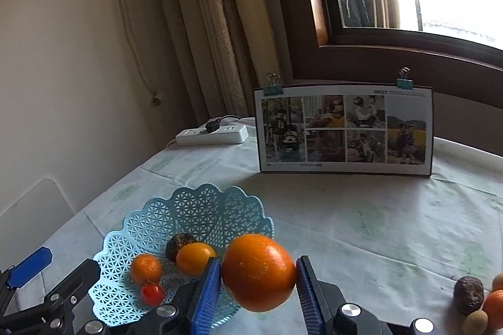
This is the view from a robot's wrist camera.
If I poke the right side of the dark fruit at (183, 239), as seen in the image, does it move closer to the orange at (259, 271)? no
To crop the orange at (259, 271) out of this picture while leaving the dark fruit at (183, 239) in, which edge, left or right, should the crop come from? right
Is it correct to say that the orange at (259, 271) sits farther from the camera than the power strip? no
